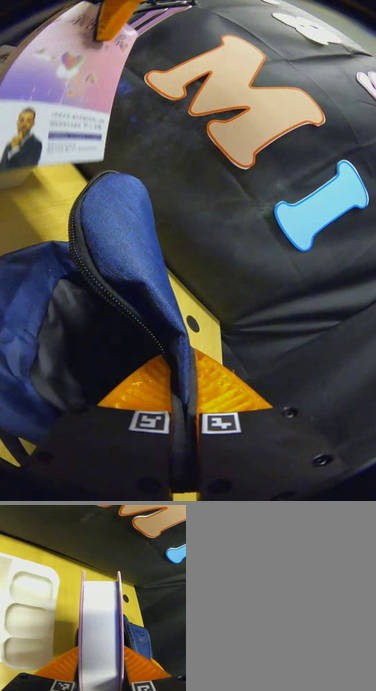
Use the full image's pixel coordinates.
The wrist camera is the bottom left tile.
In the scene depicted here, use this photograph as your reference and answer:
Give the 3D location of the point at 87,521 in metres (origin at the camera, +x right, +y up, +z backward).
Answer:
(-0.021, 0.241, -0.319)

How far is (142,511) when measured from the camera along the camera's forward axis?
26.6 cm

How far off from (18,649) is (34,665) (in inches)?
1.77

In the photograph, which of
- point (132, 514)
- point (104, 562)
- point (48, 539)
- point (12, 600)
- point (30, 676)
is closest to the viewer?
point (30, 676)

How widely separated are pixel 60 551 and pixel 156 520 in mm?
367

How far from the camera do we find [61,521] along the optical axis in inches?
12.57

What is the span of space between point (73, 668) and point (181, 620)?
37.57 inches

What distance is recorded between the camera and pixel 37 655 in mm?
226

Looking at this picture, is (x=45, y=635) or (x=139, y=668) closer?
(x=139, y=668)

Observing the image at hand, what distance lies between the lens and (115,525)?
0.338 m

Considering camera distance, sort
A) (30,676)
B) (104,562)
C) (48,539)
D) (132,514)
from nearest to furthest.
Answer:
(30,676) → (132,514) → (48,539) → (104,562)

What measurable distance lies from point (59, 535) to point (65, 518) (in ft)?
0.287

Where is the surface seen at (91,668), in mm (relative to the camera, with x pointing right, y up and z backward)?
(-2, -65, -95)

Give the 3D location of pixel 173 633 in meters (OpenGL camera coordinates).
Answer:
(0.588, -0.315, -0.845)

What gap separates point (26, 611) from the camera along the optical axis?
236mm

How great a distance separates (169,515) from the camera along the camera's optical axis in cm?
26.5

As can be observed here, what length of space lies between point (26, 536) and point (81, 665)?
0.465 m

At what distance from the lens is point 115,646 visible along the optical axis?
0.339 ft

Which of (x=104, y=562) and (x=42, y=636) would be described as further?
(x=104, y=562)

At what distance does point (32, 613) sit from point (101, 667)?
19.5 centimetres

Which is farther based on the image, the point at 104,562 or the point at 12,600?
the point at 104,562

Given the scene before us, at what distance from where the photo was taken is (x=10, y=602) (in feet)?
0.700

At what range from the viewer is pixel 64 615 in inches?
18.61
